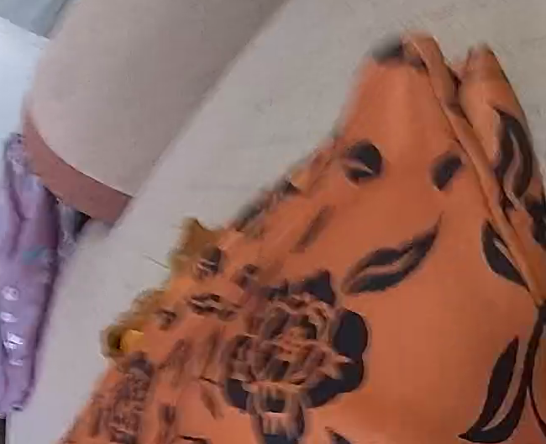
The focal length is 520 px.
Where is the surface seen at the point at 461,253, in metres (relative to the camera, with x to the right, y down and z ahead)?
(0.051, 0.008, 0.133)

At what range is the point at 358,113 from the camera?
0.203m

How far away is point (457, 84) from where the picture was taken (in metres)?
0.175

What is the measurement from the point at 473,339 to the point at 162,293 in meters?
0.249

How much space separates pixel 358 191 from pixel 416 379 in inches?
3.11

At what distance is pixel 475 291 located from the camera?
0.125m

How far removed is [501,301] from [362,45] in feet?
0.666

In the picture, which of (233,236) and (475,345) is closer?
(475,345)

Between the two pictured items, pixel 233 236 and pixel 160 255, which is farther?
pixel 160 255

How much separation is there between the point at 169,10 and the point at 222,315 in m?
0.402

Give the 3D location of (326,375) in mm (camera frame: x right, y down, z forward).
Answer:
(16, 46, 151)

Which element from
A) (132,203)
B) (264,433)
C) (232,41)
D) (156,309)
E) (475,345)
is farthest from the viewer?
(132,203)

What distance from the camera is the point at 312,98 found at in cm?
30.2

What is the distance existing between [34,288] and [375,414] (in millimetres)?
726

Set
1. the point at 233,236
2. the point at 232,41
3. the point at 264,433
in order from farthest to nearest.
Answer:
the point at 232,41, the point at 233,236, the point at 264,433

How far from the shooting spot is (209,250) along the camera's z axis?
29.3 cm

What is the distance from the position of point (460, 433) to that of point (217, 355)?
0.418ft

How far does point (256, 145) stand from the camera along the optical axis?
34.4 cm

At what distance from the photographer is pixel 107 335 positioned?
37.8cm

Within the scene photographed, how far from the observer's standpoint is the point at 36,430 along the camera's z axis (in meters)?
0.628

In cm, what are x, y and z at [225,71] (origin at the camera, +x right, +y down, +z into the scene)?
(-5.5, -16.6, 55.2)

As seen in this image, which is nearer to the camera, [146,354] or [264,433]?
[264,433]

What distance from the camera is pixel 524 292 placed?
0.115 meters
